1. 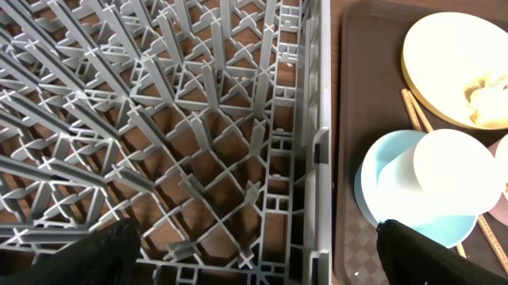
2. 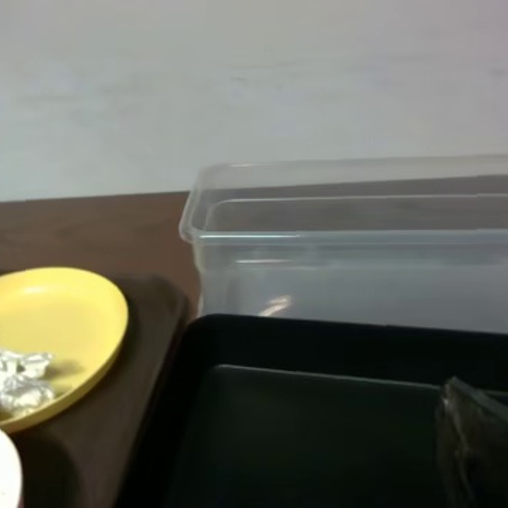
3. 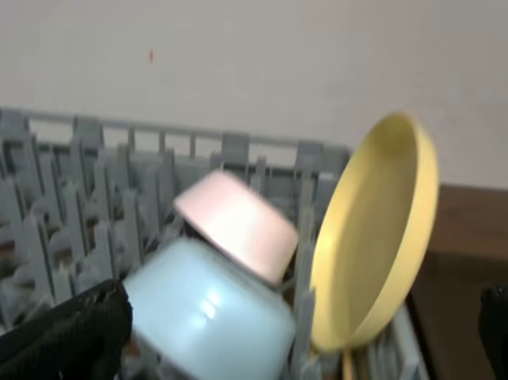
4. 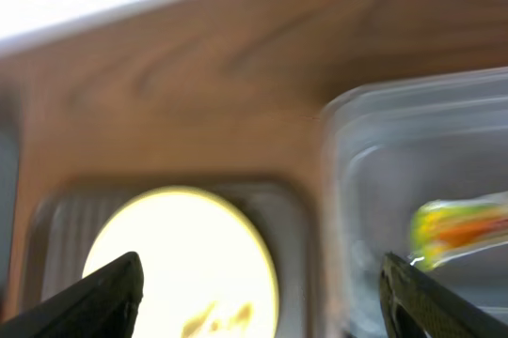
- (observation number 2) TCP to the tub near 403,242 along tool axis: 7.8 in.
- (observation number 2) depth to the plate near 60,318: 15.5 in.
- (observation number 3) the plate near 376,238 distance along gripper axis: 7.5 in.
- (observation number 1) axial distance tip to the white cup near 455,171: 4.4 in.
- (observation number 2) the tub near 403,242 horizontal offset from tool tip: Right by 5.1 in.
